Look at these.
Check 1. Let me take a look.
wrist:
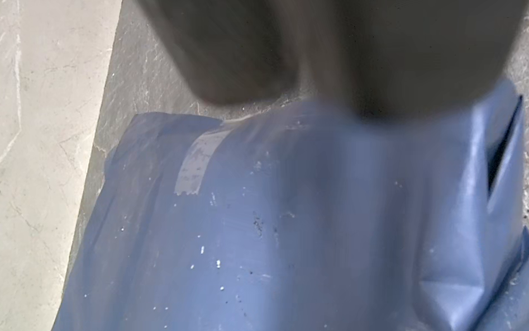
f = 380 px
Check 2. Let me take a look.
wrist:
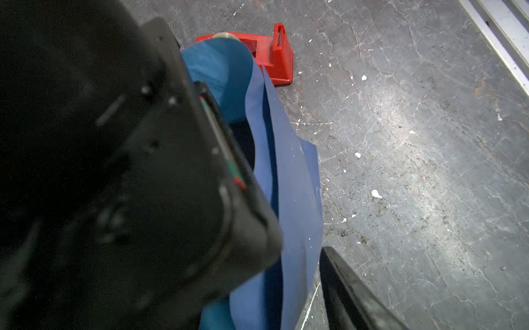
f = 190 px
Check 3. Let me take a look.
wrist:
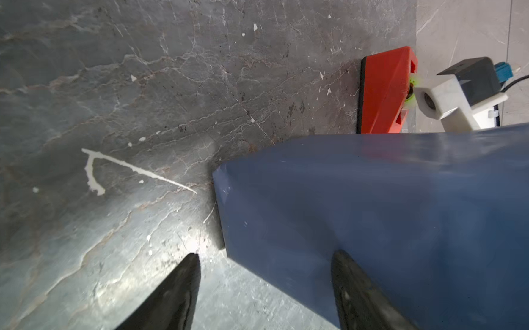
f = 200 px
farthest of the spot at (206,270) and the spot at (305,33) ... the spot at (305,33)
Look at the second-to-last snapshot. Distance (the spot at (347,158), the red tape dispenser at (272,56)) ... 17.4 cm
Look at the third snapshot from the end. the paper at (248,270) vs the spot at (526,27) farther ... the spot at (526,27)
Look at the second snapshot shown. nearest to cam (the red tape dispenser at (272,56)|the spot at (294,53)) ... the red tape dispenser at (272,56)
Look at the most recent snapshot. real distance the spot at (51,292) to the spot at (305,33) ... 28.0 cm
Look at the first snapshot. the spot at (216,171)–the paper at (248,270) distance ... 4.9 cm
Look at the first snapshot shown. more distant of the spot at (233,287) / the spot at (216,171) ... the spot at (216,171)
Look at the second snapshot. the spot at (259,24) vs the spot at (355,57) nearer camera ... the spot at (355,57)
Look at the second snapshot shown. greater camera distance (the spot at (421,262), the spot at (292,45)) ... the spot at (292,45)
